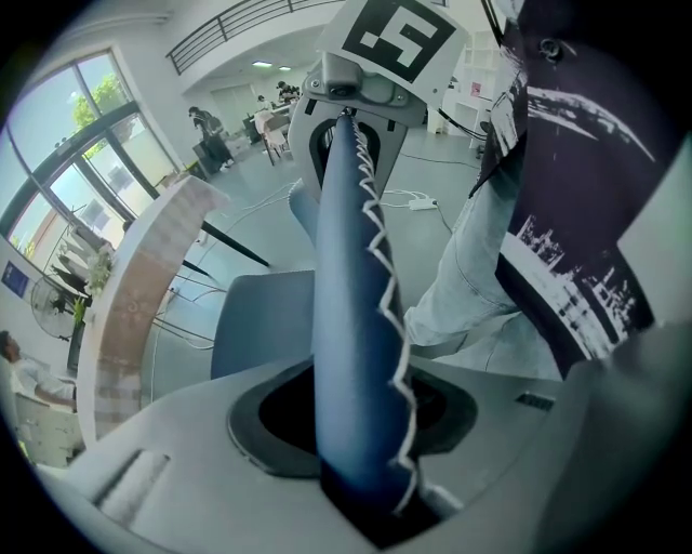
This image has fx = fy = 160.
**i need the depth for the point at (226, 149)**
The distance between the lens and the point at (226, 149) is 275.2 cm.

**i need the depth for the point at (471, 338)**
The distance between the lens and the point at (471, 338) is 71.5 cm.

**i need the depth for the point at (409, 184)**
The distance between the lens and the point at (409, 184) is 131.5 cm.

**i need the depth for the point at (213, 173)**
The distance between the lens and the point at (213, 173) is 301.9 cm.

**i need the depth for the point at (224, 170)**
The distance between the lens and the point at (224, 170) is 284.7 cm.

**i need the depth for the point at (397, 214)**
The distance between the lens and the point at (397, 214) is 115.9 cm.

